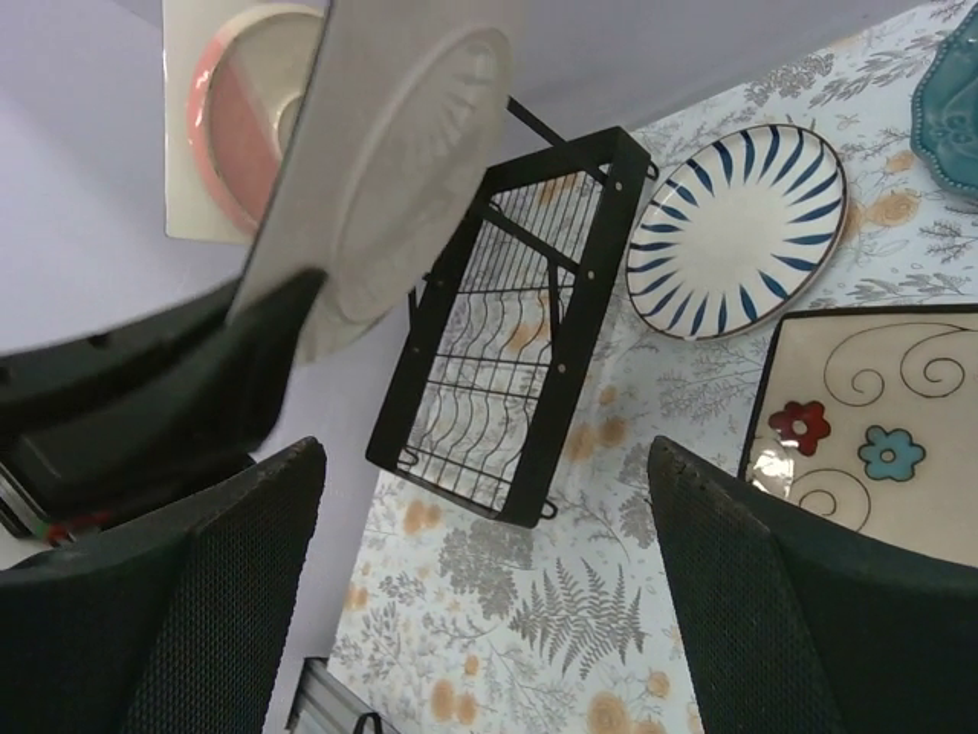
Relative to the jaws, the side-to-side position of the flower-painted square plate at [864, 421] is 24.5 cm right.
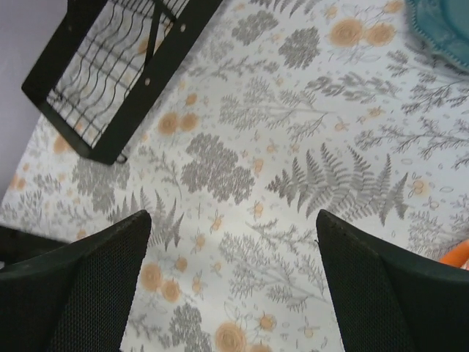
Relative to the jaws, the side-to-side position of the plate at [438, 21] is 21.9 cm right.
